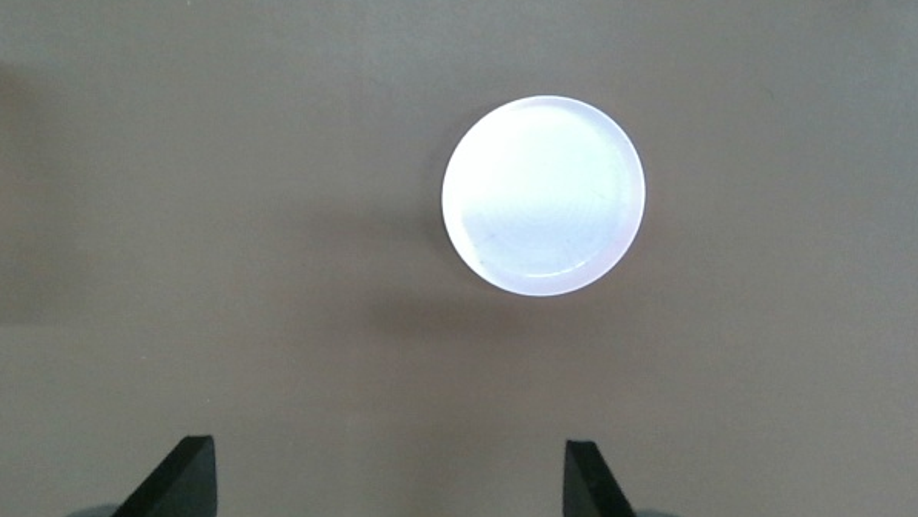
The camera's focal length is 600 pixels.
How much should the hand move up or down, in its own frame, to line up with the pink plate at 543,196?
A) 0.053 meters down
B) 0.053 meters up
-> B)
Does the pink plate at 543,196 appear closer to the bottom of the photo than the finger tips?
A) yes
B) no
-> B)
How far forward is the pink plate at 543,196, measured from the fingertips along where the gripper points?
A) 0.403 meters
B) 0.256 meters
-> A)
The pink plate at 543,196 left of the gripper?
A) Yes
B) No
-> B)
